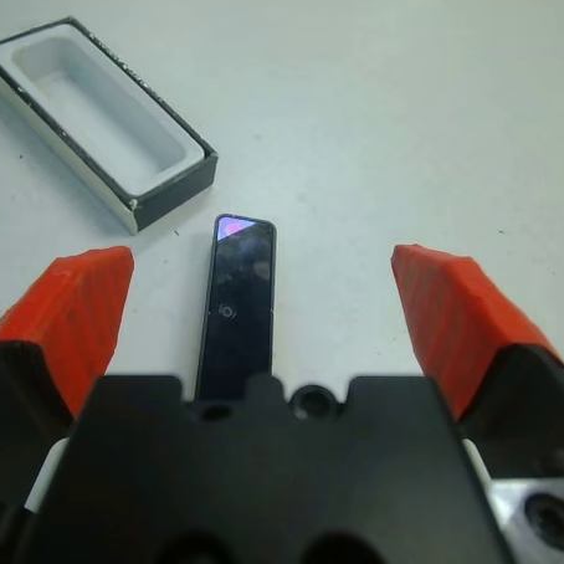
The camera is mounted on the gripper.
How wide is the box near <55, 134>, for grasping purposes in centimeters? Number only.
5.1
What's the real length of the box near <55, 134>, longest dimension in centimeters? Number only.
10.5
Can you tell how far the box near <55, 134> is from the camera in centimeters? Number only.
15.2
